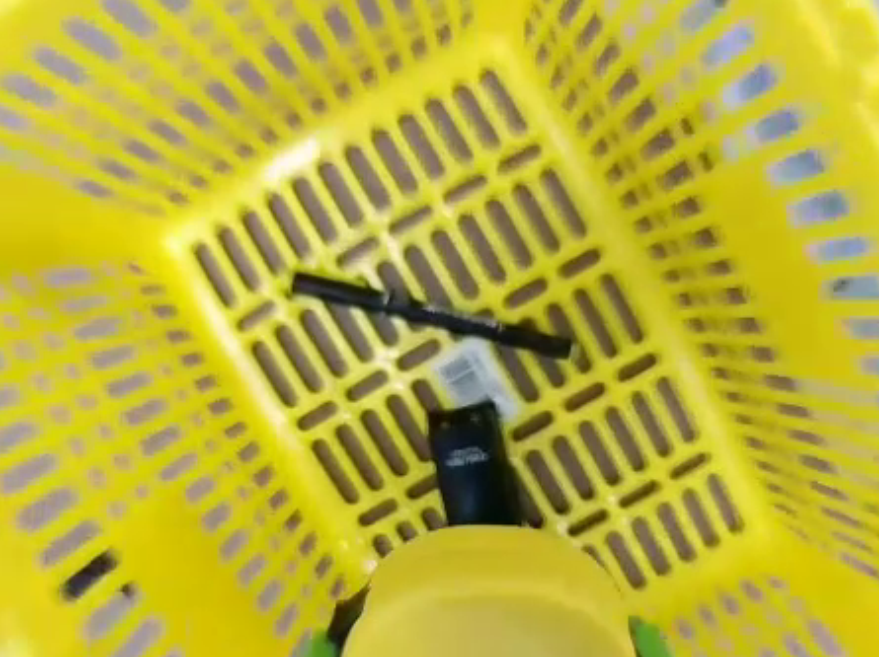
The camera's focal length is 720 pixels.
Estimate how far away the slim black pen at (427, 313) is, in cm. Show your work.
Actual span ≈ 12.5 cm
Edges: (294, 278), (571, 351)
Apparent span = √((571 − 294)² + (351 − 278)²) = 286 px
Depth = focal length × actual span / apparent span = 720 × 12.5 / 286 = 31.5 cm
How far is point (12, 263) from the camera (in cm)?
20.2
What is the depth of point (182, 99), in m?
0.21
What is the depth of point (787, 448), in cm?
27.3
